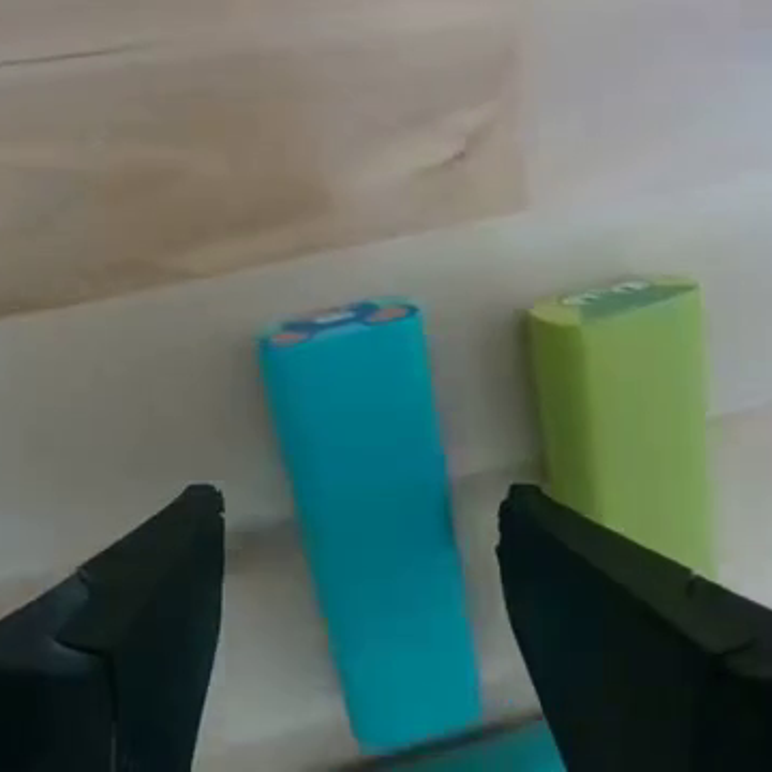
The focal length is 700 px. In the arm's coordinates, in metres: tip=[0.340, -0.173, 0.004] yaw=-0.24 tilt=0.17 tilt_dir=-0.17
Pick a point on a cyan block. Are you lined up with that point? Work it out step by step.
Cyan block: pixel (372, 515)
Going straight down, the gripper lands at: (364, 513)
Error right in the image ≈ 0.001 m
Error up in the image ≈ 0.001 m
Image right, in the arm's axes = (cos(yaw), sin(yaw)) = (cos(-0.24), sin(-0.24)) = (0.971, -0.238)
Image up, in the arm's axes = (-sin(yaw), cos(yaw)) = (0.238, 0.971)
Move = error right × image right + error up × image up = 0.001 × (0.971, -0.238) + 0.001 × (0.238, 0.971) = (0.001, 0.001) m
New position = tip + move = (0.340, -0.173) + (0.001, 0.001) = (0.341, -0.172) m
Length of the move = √(0.001² + 0.001²) = 0.001 m
Lined up (within 0.02 m)? 0.001 < 0.02, so yes
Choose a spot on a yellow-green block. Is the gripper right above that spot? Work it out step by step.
Yellow-green block: pixel (627, 419)
Going straight down, the gripper lands at: (364, 513)
Error right in the image ≈ 0.043 m
Error up in the image ≈ 0.014 m
Image right, in the arm's axes = (cos(yaw), sin(yaw)) = (cos(-0.24), sin(-0.24)) = (0.971, -0.238)
Image up, in the arm's axes = (-sin(yaw), cos(yaw)) = (0.238, 0.971)
Move = error right × image right + error up × image up = 0.043 × (0.971, -0.238) + 0.014 × (0.238, 0.971) = (0.045, 0.003) m
New position = tip + move = (0.340, -0.173) + (0.045, 0.003) = (0.385, -0.170) m
Length of the move = √(0.045² + 0.003²) = 0.045 m
Lined up (within 0.02 m)? 0.045 ≥ 0.02, so no
